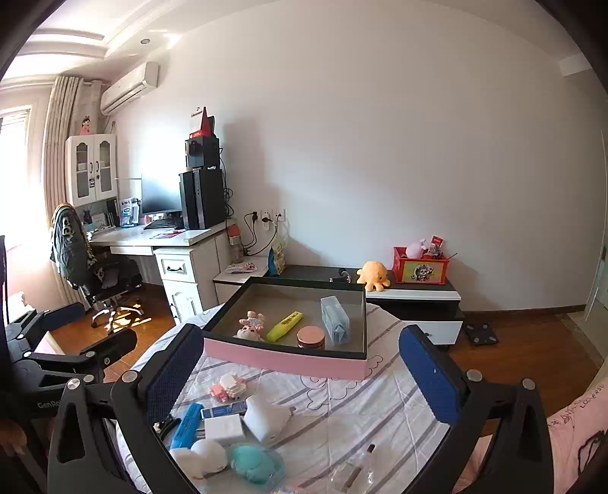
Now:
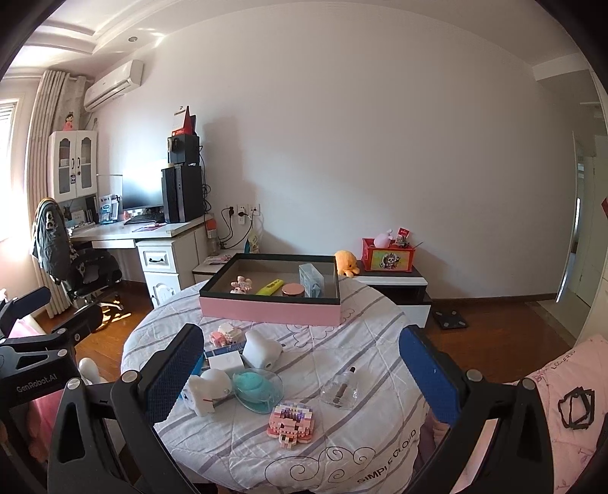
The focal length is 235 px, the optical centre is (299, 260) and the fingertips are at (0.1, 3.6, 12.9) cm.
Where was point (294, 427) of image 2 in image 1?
out of view
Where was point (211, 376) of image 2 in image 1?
[204, 450]
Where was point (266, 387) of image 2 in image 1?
[266, 466]
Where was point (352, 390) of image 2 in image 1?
[367, 473]
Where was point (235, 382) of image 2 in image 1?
[231, 457]
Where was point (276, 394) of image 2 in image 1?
[276, 475]
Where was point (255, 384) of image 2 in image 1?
[253, 464]
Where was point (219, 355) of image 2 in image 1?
[217, 417]
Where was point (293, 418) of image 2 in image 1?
out of view
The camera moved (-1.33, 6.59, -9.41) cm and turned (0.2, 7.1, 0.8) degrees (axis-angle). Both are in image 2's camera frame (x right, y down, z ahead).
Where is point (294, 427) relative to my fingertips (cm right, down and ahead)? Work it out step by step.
Same point in image 1: out of view, so can't triangulate
Depth by eye ≈ 21.0 cm
Right of the camera ≈ -0.5 cm
Down from the camera ≈ 18.3 cm
Offset = (right, down, depth) - fingertips = (-0.5, 18.3, 21.0) - (0.1, 3.6, 12.9) = (-0.6, 14.7, 8.1) cm
Is that point where the fingertips would close? no
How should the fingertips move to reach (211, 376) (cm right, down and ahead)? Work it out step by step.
Same point in image 1: (204, 450)
Lens distortion: too large to triangulate
Depth by eye ≈ 25.7 cm
Right of the camera ≈ -11.1 cm
Down from the camera ≈ 14.7 cm
Offset = (right, down, depth) - fingertips = (-11.1, 14.7, 25.7) - (0.1, 3.6, 12.9) = (-11.2, 11.1, 12.8) cm
Is that point where the fingertips would close? no
